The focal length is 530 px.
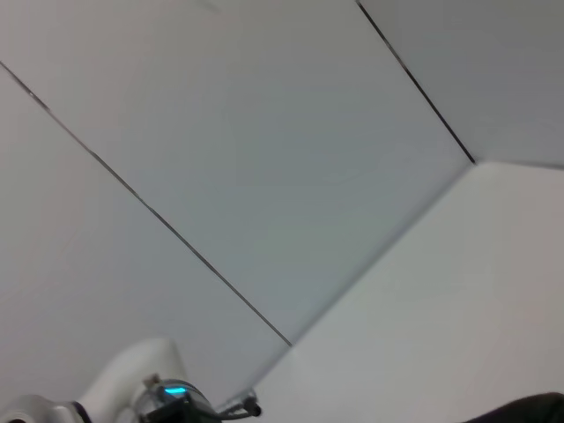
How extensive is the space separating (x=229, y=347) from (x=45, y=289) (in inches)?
10.37

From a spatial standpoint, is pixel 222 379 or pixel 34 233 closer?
pixel 34 233

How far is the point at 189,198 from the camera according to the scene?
732 millimetres

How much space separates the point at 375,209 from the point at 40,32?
0.511 meters

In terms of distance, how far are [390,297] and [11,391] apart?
1.683 ft

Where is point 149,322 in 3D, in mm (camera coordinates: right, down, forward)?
(-192, 152, 743)

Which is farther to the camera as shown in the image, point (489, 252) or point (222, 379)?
point (222, 379)

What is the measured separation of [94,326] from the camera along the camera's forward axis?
722 millimetres

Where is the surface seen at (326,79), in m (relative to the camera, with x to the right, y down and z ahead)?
(0.055, -0.190, 0.761)

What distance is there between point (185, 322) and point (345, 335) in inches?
8.92

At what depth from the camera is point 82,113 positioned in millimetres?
675

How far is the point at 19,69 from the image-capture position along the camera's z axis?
0.647 m

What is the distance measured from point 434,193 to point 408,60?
0.210 metres

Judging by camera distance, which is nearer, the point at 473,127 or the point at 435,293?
the point at 435,293

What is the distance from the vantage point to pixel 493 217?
0.697 metres

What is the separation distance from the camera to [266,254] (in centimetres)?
77.9

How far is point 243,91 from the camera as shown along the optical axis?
2.396ft

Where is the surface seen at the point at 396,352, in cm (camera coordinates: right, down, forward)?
(12.6, 16.4, 62.7)

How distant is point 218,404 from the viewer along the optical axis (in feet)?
2.592

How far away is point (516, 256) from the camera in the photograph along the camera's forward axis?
0.609m

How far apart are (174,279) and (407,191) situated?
1.235 ft
